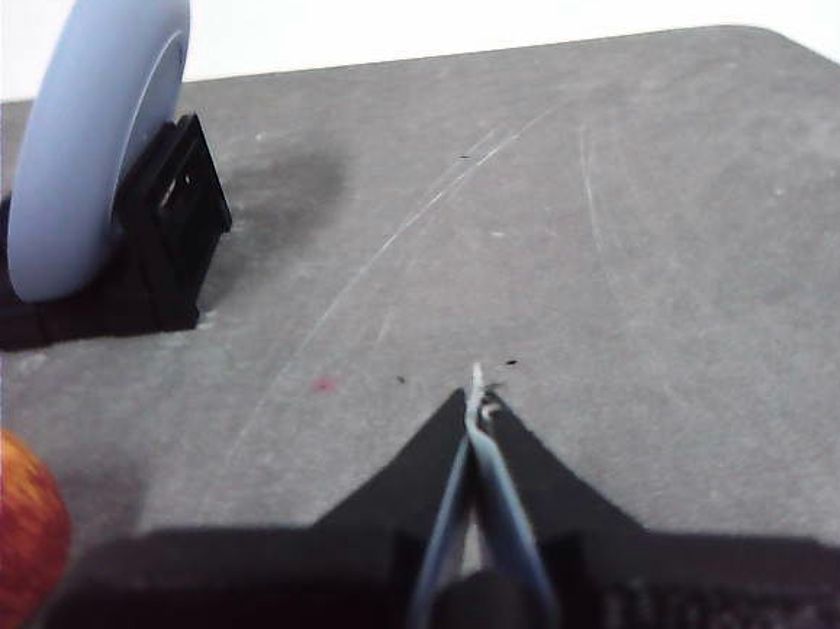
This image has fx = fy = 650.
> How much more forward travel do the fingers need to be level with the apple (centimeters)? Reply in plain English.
Estimated 5.5cm.
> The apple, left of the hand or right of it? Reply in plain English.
Left!
